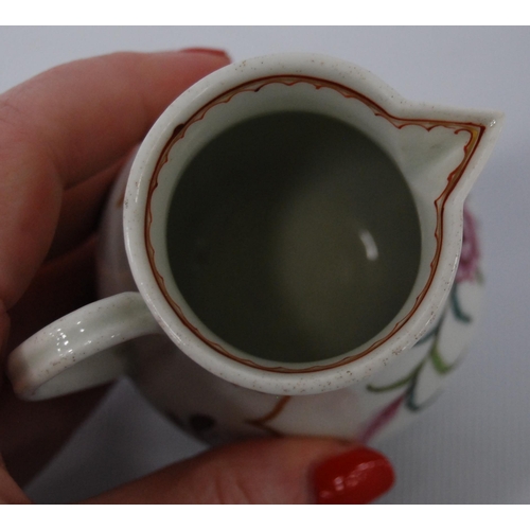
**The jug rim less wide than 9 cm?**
yes

